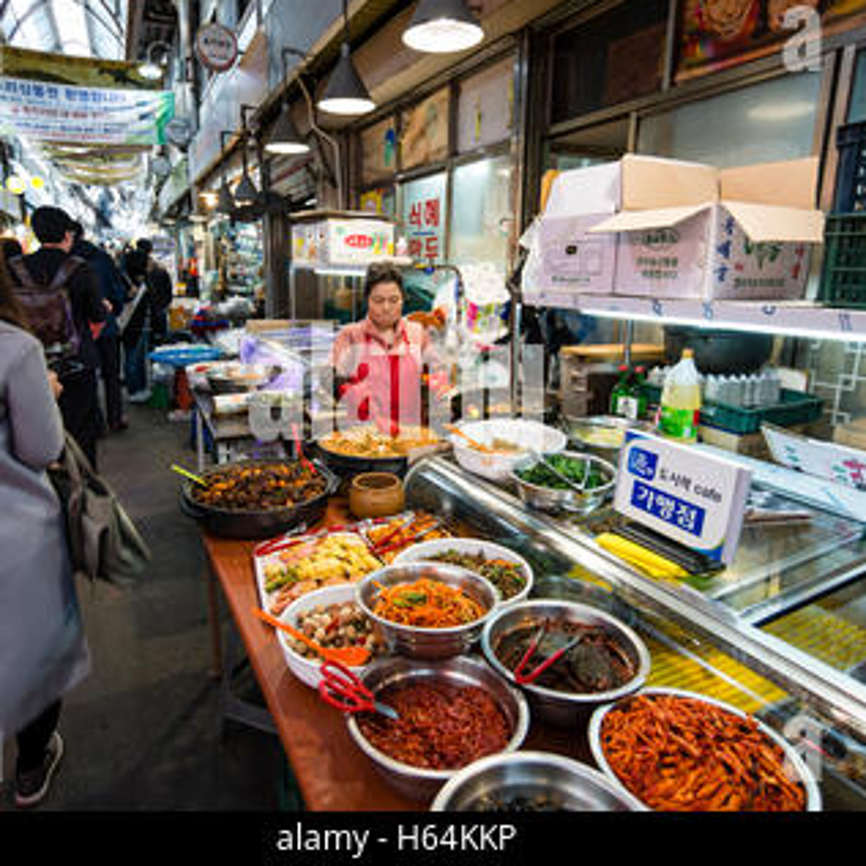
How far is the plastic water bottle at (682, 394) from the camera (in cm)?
244.3
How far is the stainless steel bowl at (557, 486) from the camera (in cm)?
206.2
